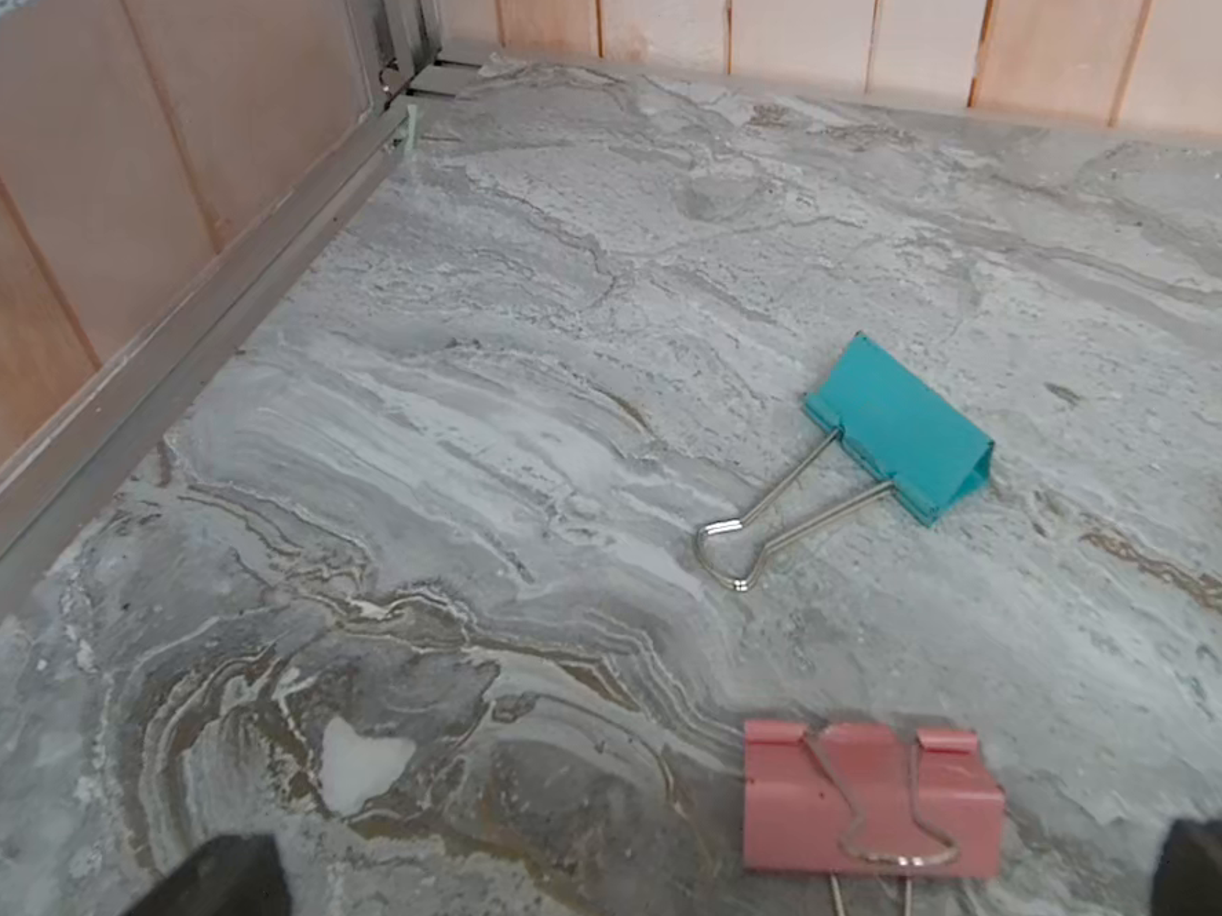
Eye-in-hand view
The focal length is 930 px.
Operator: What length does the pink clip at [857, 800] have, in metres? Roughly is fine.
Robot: 0.05 metres
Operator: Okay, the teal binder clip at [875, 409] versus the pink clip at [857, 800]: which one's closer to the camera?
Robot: the pink clip
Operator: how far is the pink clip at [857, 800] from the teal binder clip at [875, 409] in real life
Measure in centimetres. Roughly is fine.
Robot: 10 centimetres
